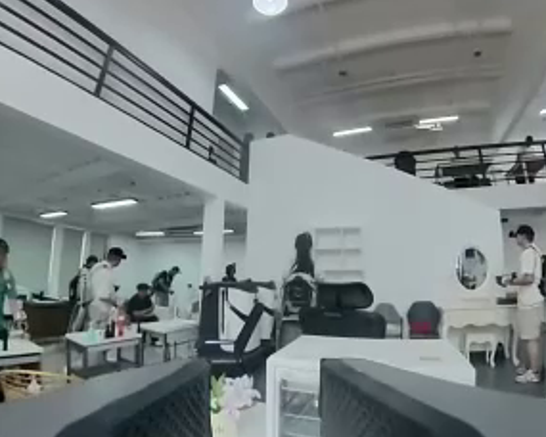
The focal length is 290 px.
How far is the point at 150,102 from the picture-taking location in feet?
11.283

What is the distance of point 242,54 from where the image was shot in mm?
5485

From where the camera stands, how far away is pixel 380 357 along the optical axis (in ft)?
1.961

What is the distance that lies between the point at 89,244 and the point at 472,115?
11576mm

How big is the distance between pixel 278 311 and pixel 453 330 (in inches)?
99.44

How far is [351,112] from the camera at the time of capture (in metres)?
8.431

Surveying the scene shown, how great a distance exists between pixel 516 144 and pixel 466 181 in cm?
132.3

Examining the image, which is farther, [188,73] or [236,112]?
[236,112]

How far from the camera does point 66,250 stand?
6199 millimetres

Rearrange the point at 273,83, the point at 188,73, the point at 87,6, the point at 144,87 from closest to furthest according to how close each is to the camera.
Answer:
the point at 87,6 < the point at 144,87 < the point at 188,73 < the point at 273,83

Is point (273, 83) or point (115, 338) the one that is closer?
point (115, 338)

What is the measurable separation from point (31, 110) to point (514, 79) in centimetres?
903.0

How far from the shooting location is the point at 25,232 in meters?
5.619

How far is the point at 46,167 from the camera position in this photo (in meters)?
3.459

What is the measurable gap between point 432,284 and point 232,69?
5.157 m

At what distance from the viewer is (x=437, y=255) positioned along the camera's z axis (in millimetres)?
3898

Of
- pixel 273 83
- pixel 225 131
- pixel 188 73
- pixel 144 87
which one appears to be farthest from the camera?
pixel 273 83

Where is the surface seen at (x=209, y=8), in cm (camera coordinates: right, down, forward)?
(-113.2, -382.8, 447.5)

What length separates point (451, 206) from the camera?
3938 millimetres

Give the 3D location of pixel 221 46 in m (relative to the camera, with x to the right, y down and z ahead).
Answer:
(-0.958, -3.226, 4.873)

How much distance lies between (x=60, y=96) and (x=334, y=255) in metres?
4.032

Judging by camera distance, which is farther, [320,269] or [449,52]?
[449,52]

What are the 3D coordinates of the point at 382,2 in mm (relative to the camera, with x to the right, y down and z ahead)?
(2218, -4322, 4788)
